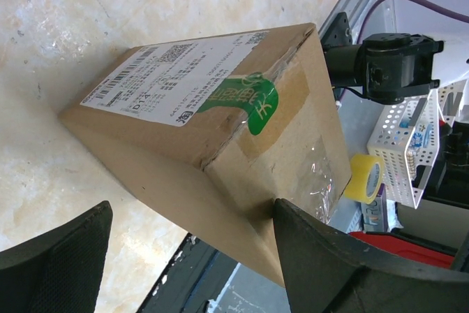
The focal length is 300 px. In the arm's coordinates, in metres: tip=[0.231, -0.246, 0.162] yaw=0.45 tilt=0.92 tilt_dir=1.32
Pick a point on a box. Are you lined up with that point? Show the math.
Box: at (204, 118)
Going straight down, the gripper lands at: (193, 206)
Gap right in the image ≈ 0.000 m
Gap up in the image ≈ 0.043 m
Image right, in the arm's axes = (cos(yaw), sin(yaw)) = (cos(0.45), sin(0.45)) = (0.900, 0.435)
Image up, in the arm's axes = (-sin(yaw), cos(yaw)) = (-0.435, 0.900)
Move = gap right · image right + gap up · image up = 0.000 · (0.900, 0.435) + 0.043 · (-0.435, 0.900) = (-0.019, 0.039) m
New position = tip + move = (0.231, -0.246) + (-0.019, 0.039) = (0.212, -0.207) m
Length of the move = √((-0.019)² + 0.039²) = 0.043 m
Lined up (within 0.02 m)? 0.043 ≥ 0.02, so no
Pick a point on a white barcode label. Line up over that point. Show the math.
White barcode label: at (158, 86)
Going straight down, the gripper lands at: (193, 206)
Gap right in the image ≈ 0.013 m (measured in the arm's xy plane; from this camera angle, the point appears left of the landing spot)
Gap up in the image ≈ 0.058 m
Image right, in the arm's axes = (cos(yaw), sin(yaw)) = (cos(0.45), sin(0.45)) = (0.900, 0.435)
Image up, in the arm's axes = (-sin(yaw), cos(yaw)) = (-0.435, 0.900)
Move = gap right · image right + gap up · image up = 0.013 · (0.900, 0.435) + 0.058 · (-0.435, 0.900) = (-0.014, 0.058) m
New position = tip + move = (0.231, -0.246) + (-0.014, 0.058) = (0.217, -0.188) m
Length of the move = √((-0.014)² + 0.058²) = 0.060 m
Lined up before the move (within 0.02 m)? 0.060 ≥ 0.02, so no
